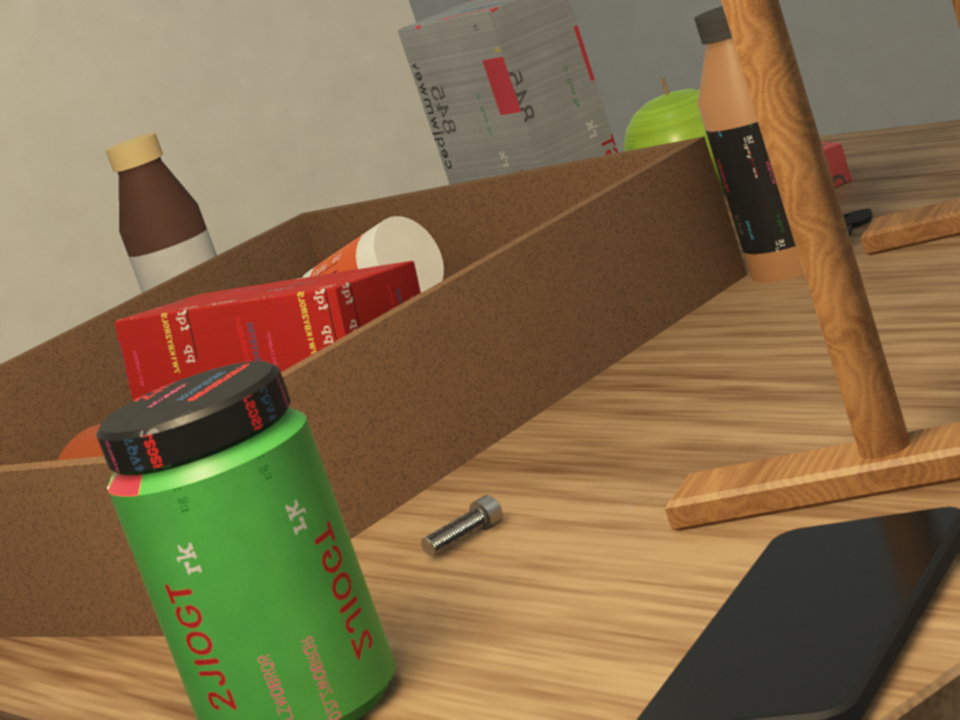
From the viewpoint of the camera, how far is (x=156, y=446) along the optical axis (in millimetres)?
713

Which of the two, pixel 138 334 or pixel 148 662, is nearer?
pixel 148 662

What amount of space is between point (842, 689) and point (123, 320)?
516mm

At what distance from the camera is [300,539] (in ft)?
2.381

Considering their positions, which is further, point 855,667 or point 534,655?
point 534,655

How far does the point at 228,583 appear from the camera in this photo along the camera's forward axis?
0.719 meters

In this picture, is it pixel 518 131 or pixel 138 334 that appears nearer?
pixel 138 334

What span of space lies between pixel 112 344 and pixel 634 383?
13.11 inches

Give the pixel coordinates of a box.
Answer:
(507, 87)

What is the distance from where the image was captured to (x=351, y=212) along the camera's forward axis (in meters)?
1.312

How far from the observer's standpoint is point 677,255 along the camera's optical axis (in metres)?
1.121

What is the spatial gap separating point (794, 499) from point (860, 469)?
0.087ft

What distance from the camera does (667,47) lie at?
398.8 cm

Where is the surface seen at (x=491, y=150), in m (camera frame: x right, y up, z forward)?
(0.007, 0.125, 1.355)

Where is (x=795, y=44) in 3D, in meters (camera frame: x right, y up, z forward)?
(0.550, 0.550, 3.965)

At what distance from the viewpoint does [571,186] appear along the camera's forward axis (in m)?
1.202

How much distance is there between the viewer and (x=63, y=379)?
1.203 metres

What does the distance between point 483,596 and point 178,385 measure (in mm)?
141
